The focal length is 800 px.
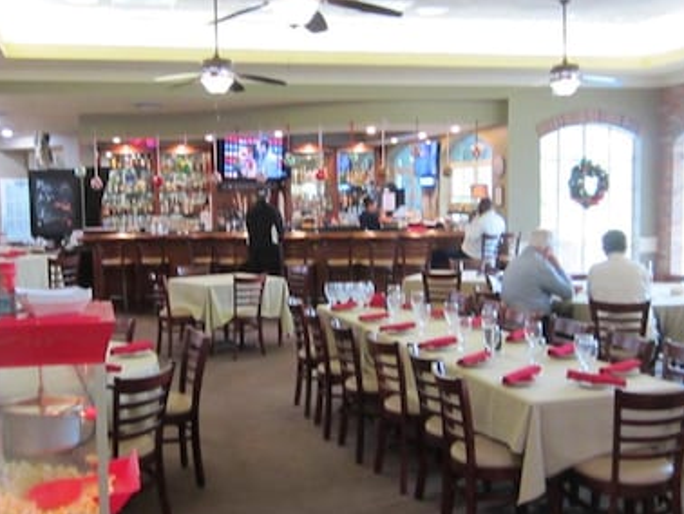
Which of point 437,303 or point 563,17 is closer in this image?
point 437,303

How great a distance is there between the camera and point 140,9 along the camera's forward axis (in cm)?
936

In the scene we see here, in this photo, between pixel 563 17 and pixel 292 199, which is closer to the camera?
pixel 563 17

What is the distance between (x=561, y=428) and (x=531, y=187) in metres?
9.26

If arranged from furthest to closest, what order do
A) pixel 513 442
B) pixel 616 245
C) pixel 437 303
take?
pixel 437 303 > pixel 616 245 > pixel 513 442

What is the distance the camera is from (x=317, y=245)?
1205cm

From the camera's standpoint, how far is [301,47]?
1099cm

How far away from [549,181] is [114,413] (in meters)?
10.4

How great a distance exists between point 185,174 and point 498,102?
18.4ft

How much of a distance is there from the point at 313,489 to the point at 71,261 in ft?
22.7

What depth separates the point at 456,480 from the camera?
4.45m

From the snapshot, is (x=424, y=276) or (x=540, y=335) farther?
(x=424, y=276)

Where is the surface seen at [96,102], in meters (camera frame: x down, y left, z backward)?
(-2.30, 3.65, -11.82)

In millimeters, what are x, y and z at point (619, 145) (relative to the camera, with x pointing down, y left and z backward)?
(-1809, -4517, -13361)

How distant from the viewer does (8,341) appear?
6.97 ft

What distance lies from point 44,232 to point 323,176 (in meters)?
6.51

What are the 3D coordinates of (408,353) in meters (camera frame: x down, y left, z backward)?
(0.61, -0.41, -5.07)

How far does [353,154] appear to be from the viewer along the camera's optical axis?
15027 mm

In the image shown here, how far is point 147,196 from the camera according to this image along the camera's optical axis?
47.5 feet

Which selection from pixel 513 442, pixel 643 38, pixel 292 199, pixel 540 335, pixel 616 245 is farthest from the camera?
pixel 292 199

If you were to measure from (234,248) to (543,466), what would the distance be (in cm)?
872

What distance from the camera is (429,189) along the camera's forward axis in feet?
54.2

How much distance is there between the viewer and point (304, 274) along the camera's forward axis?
30.0 feet
